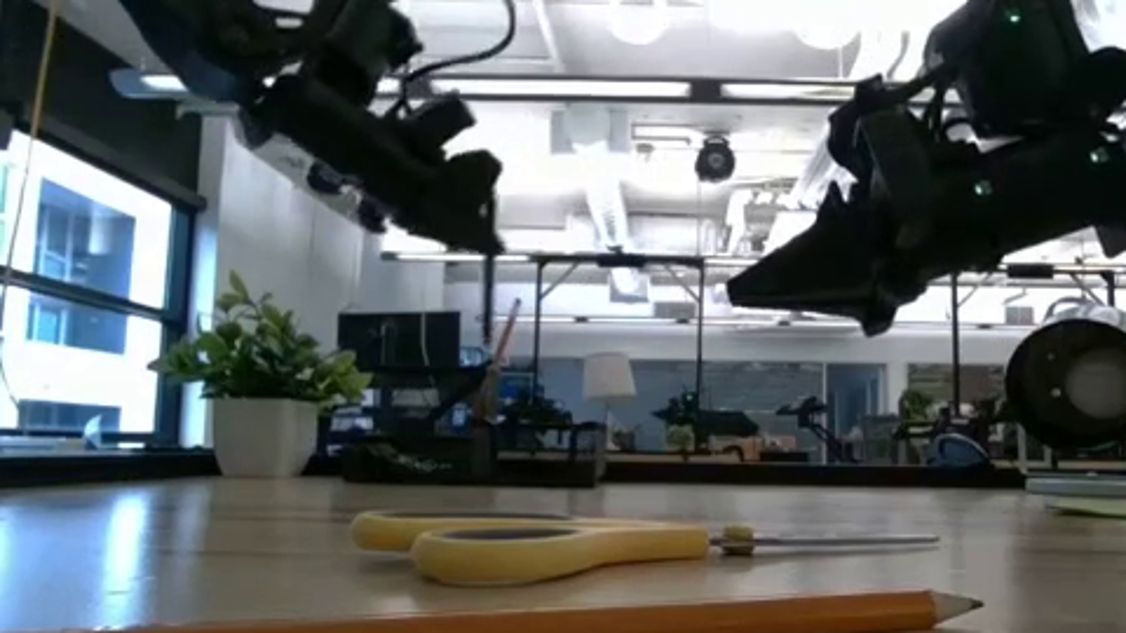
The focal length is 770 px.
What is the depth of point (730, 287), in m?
0.423
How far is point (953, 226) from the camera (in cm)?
39.0
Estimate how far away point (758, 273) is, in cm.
41.7
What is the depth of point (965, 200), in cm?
38.8
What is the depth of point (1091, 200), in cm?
38.9
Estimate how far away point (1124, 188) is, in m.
0.387
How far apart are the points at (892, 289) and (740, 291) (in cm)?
10.9
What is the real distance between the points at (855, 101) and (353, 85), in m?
0.392
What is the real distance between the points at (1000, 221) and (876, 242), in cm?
6.5
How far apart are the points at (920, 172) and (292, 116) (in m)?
0.444
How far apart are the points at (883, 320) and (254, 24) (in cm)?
45.5
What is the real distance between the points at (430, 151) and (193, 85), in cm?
16.2
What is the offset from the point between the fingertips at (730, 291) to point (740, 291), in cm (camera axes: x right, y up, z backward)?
0.5, -0.1, 0.7
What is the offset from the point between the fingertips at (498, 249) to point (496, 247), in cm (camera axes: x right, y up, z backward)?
0.0, 0.0, 1.1
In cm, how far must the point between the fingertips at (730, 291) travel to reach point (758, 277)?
1.9
